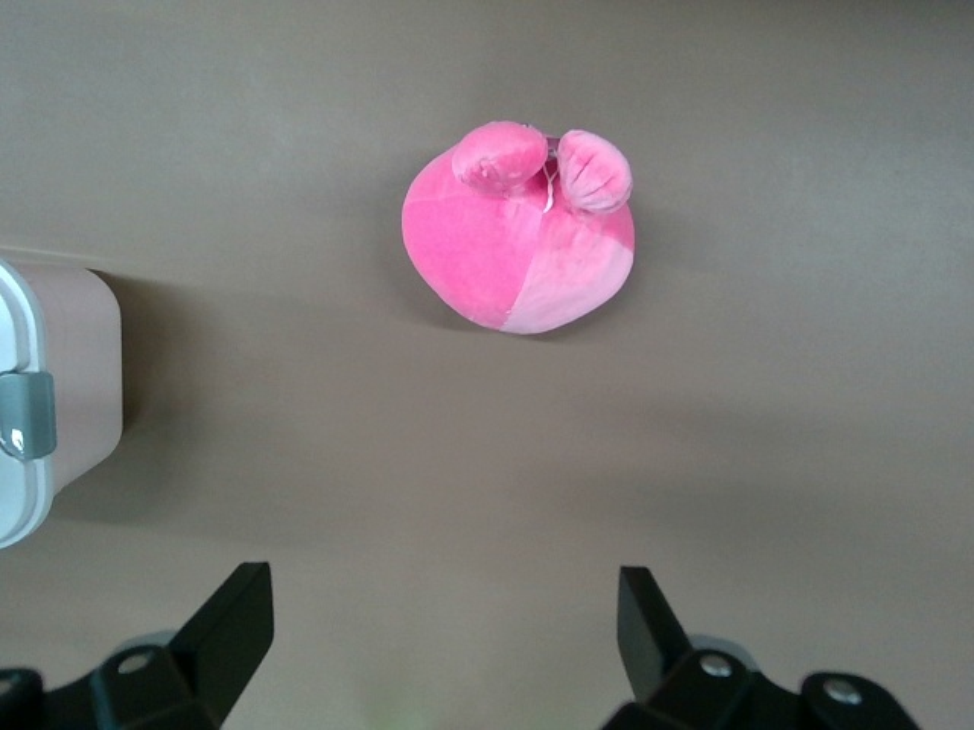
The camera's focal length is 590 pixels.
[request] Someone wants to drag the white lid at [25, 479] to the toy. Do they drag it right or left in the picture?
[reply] Right.
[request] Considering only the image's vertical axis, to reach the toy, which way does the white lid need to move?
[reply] Up.
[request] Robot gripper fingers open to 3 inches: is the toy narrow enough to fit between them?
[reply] No.
